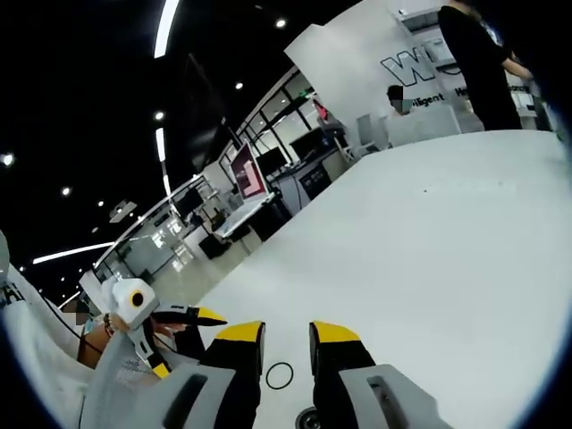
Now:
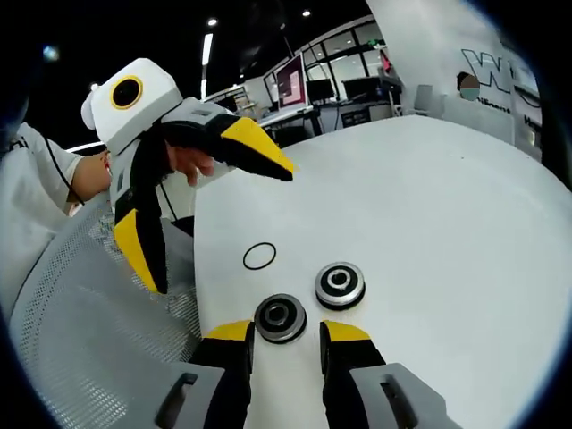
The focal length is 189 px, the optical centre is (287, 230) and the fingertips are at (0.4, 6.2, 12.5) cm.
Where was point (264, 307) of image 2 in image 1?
[302, 419]
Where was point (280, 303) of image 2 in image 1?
[312, 414]
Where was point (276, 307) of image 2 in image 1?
[310, 418]
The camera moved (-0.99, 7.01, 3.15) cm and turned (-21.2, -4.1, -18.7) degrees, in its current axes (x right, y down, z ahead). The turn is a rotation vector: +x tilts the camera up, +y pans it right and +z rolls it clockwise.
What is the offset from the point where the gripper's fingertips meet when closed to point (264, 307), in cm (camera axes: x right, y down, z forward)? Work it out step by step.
Same point in image 1: (302, 419)
Lens distortion: too large to triangulate
Depth ≈ 14.8 cm
Right of the camera ≈ -1.9 cm
Down from the camera ≈ 6.5 cm
From the fingertips = (right, down, depth) - fingertips = (-1.9, 6.5, 14.8) - (0.4, 6.2, 12.5) = (-2.3, 0.3, 2.3) cm
Between the fingers? no
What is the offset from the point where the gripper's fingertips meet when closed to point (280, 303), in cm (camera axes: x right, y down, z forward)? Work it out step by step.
Same point in image 1: (312, 414)
Lens distortion: too large to triangulate
Depth ≈ 14.8 cm
Right of the camera ≈ -0.6 cm
Down from the camera ≈ 6.1 cm
From the fingertips = (right, down, depth) - fingertips = (-0.6, 6.1, 14.8) - (0.4, 6.2, 12.5) = (-1.0, -0.1, 2.3) cm
Between the fingers? no
